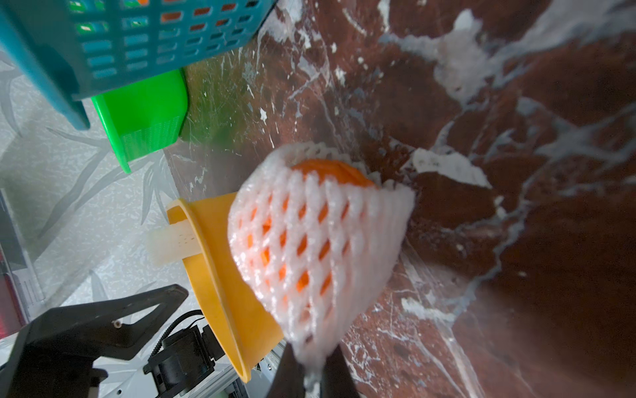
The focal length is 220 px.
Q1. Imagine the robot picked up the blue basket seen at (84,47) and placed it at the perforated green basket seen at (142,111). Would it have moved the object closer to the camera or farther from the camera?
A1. farther

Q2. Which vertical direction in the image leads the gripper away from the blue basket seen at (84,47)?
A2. down

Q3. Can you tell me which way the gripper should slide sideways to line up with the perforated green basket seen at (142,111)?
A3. left

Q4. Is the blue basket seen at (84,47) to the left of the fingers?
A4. yes

